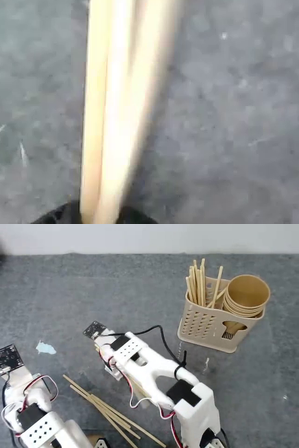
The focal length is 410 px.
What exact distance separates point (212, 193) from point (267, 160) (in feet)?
0.056

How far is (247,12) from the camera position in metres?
0.101

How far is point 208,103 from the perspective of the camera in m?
0.106

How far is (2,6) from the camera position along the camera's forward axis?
96 mm

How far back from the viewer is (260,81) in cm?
10.5

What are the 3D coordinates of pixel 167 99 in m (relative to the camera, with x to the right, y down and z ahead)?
(0.004, -0.003, 0.105)

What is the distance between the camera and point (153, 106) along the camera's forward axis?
10.4cm

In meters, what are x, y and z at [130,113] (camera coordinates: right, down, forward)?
(-0.005, 0.000, 0.103)

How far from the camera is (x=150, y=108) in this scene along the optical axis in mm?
104

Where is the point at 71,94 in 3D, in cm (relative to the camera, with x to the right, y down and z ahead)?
(-1.9, -0.4, 10.3)

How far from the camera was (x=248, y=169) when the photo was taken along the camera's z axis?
11.2cm

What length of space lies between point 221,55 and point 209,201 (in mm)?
40

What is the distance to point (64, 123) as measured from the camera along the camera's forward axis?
4.13 inches

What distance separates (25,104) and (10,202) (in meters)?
0.028

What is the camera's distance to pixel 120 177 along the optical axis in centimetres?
10.8

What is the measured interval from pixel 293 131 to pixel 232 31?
3.1 centimetres
